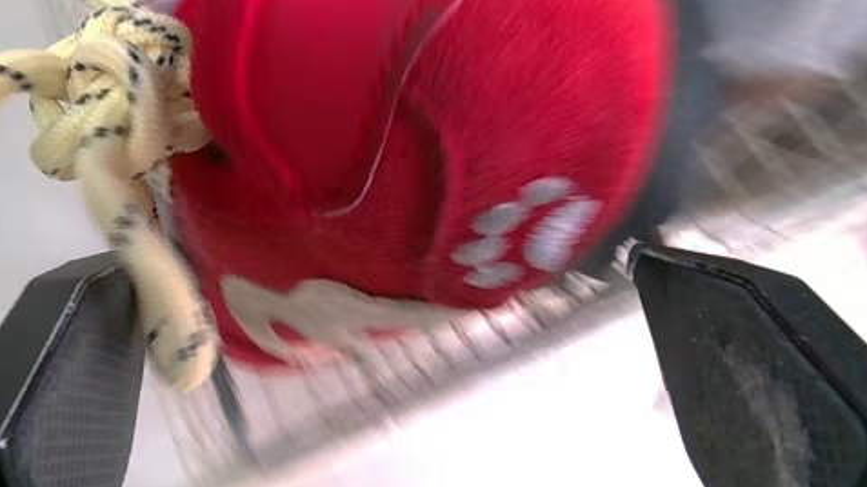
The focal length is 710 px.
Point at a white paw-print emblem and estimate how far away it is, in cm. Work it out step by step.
Pixel: (551, 244)
Edge pixels: (466, 276), (589, 199)
Size in pixels = √((589 - 466)² + (276 - 199)²) = 145 px
Real size ≈ 1.7 cm
Depth = focal length · real size / size in pixels = 710 · 1.7 / 145 = 8.3 cm
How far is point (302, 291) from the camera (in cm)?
10.4
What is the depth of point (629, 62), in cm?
7.8
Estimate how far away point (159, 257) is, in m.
0.09
